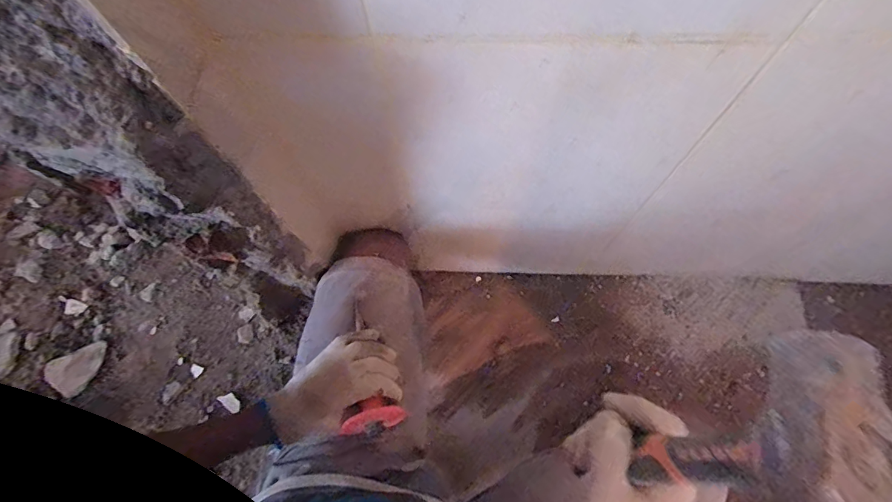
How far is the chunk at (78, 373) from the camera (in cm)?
86.7
